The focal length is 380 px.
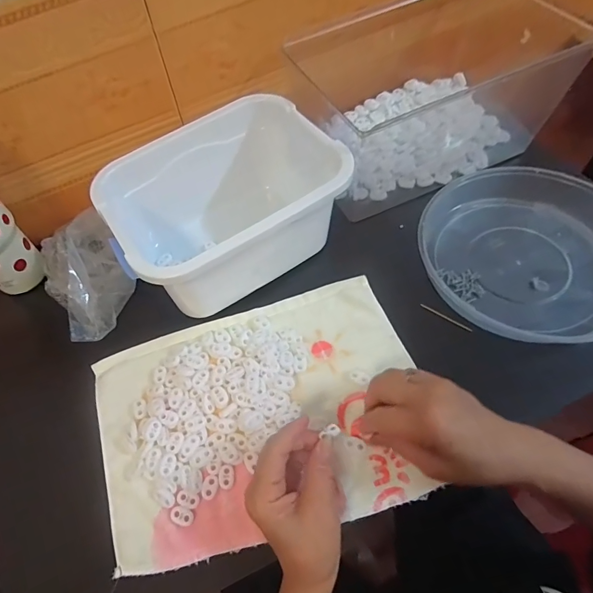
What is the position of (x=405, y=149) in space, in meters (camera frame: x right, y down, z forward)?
(0.149, -0.200, 0.573)

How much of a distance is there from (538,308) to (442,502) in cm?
26.4

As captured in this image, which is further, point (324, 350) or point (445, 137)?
point (445, 137)

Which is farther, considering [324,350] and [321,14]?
[321,14]

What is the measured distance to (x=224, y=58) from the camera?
1.622 feet

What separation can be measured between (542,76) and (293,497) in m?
0.591

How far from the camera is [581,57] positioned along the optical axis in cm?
49.3

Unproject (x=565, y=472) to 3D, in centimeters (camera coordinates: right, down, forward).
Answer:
(20.3, 13.6, 30.0)

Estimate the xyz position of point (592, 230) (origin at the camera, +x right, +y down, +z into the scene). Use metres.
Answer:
(0.349, -0.074, 0.503)

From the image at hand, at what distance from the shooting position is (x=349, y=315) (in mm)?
445

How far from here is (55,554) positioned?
1.228 feet

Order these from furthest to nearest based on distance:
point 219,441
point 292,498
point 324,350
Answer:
point 324,350 → point 219,441 → point 292,498

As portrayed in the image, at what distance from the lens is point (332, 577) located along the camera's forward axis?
0.282 meters

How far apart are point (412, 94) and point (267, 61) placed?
0.229 m

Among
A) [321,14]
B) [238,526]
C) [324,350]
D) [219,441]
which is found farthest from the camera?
[321,14]

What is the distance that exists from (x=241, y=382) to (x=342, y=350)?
0.115 m

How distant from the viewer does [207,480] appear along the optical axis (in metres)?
0.345

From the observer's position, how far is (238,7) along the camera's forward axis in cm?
46.0

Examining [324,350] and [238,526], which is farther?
[324,350]

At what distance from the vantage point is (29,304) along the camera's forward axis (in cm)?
50.6

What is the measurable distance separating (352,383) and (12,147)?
47.6cm

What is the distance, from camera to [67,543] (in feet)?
1.284

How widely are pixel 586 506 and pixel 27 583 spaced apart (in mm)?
506
